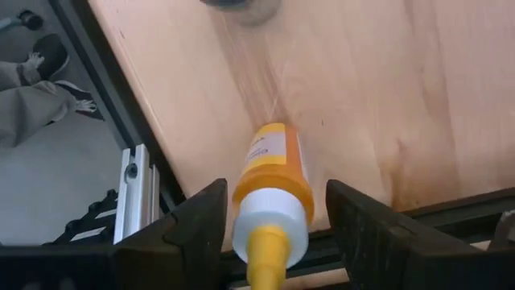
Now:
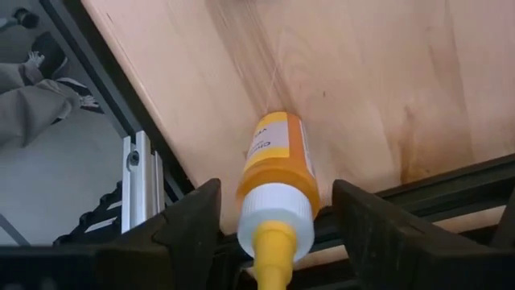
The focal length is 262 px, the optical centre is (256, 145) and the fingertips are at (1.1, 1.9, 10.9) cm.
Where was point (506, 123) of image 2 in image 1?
[493, 162]
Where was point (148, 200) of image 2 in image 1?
[143, 213]
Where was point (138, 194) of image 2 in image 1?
[133, 206]
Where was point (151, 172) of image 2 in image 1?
[148, 186]
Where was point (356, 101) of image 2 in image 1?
[351, 131]
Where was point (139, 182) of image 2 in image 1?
[136, 195]
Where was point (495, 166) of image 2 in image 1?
[482, 201]
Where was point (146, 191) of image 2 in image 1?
[141, 204]
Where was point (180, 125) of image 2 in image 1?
[180, 139]
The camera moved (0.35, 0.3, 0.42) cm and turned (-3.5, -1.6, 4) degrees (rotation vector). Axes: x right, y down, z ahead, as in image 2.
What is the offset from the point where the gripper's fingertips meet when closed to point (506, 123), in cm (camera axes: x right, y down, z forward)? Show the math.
Same point in image 1: (493, 162)
Lens distortion: small
With the camera's turn undone = (493, 162) rotated by (3.5, 1.6, -4) degrees = (507, 129)
Disparity in y = 129 - 123 = 6 px, too small to triangulate
Estimated depth ≈ 15.0 cm
Right of the camera ≈ 14.5 cm
Down from the camera ≈ -1.3 cm
From the fingertips = (right, down, depth) - fingertips = (14.5, -1.3, 15.0) - (1.1, 1.9, 10.9) = (13.4, -3.2, 4.1) cm
Between the fingers? no
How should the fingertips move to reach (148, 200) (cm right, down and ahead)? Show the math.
Same point in image 1: (143, 213)
Lens distortion: small
With the camera's turn undone = (143, 213) rotated by (3.5, 1.6, -4) degrees = (157, 203)
Disparity in x = 157 - 148 = 9 px, too small to triangulate
Estimated depth ≈ 15.7 cm
Right of the camera = (x - centre x) * depth / focal length = (148 - 256) * 15.7 / 262 = -6.5 cm
Down from the camera = (y - centre y) * depth / focal length = (200 - 145) * 15.7 / 262 = 3.3 cm
From the fingertips = (right, down, depth) - fingertips = (-6.5, 3.3, 15.7) - (1.1, 1.9, 10.9) = (-7.6, 1.4, 4.8) cm
Between the fingers? no
